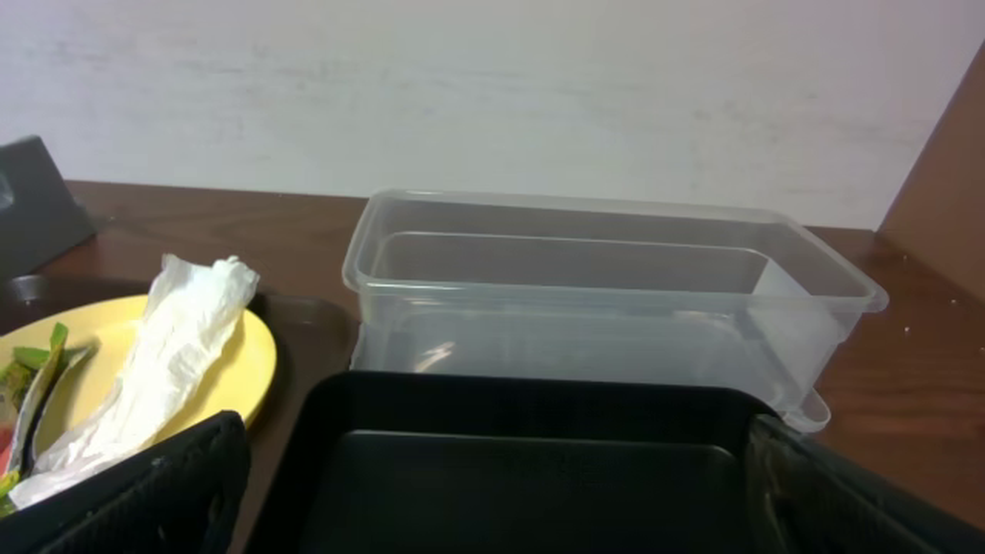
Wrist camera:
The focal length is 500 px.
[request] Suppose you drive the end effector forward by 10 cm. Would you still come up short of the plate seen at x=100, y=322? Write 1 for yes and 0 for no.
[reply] 1
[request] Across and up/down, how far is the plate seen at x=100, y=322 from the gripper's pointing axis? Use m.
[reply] left by 0.276 m, down by 0.105 m
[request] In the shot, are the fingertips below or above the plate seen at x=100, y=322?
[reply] below
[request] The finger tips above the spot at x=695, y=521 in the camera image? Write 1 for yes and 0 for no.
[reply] 1
